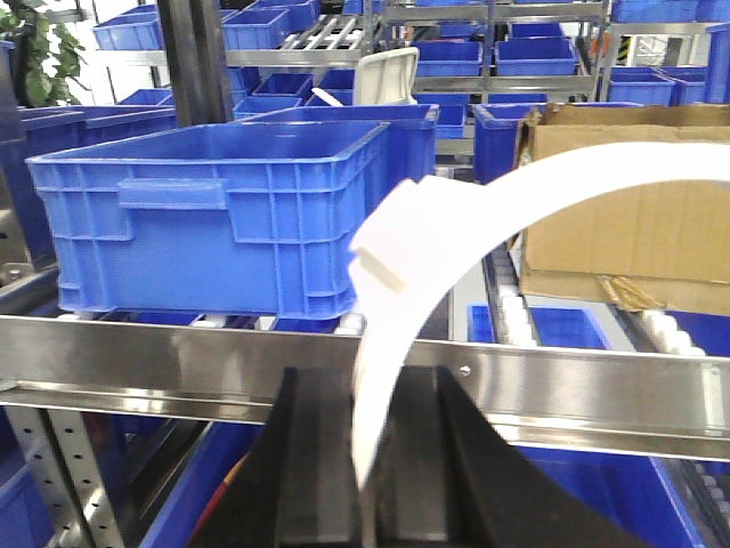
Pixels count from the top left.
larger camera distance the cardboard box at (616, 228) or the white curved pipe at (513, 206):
the cardboard box
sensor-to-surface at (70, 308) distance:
59 centimetres
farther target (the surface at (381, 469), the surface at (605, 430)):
the surface at (605, 430)
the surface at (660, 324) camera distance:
58 centimetres
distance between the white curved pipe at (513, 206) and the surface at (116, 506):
89 centimetres
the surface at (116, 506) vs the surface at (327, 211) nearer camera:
the surface at (327, 211)
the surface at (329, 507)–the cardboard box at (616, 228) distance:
61 centimetres
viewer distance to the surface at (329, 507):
8 centimetres
